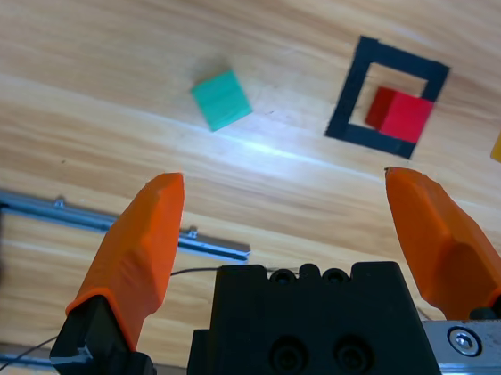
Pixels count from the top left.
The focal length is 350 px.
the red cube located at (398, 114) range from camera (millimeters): 318
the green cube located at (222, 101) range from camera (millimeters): 298
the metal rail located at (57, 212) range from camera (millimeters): 342
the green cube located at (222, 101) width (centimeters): 3.9
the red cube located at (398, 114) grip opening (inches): 2.0
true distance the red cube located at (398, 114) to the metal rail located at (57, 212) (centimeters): 33.9
